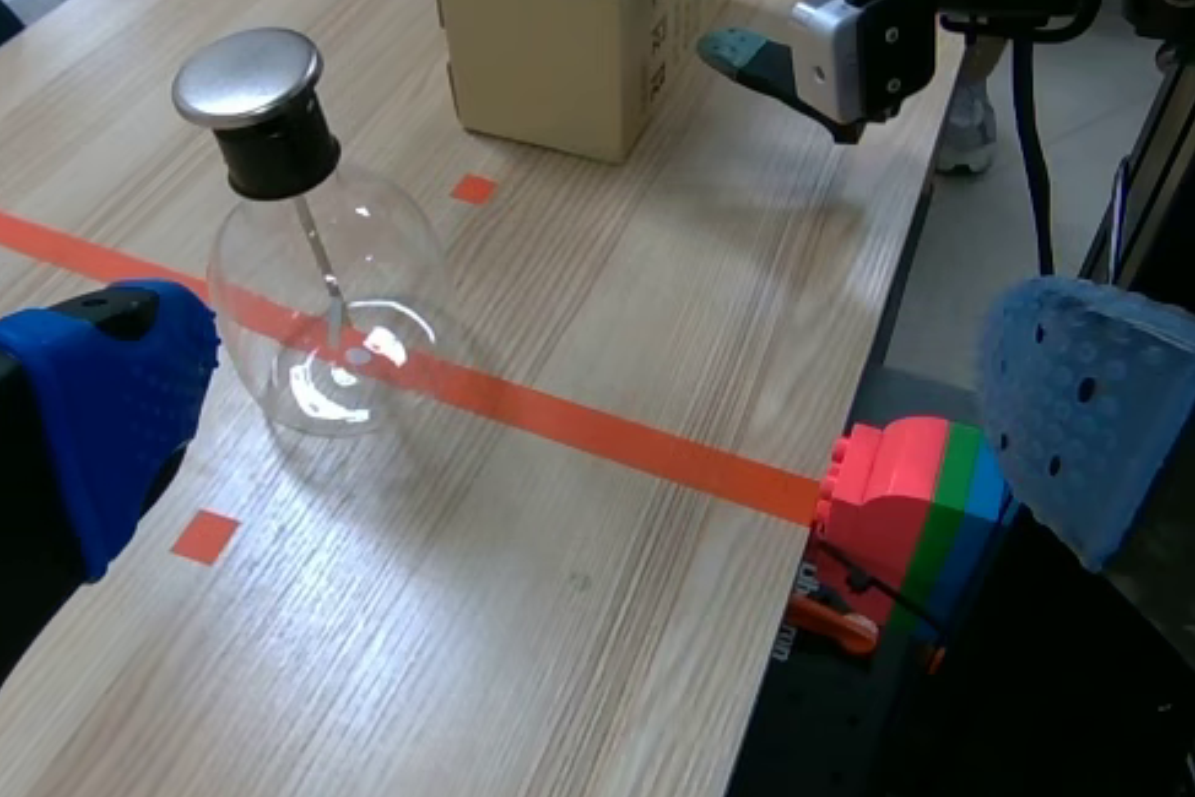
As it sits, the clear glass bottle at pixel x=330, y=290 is 0.154 m tall.
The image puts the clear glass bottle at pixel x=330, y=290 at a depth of 0.356 m.
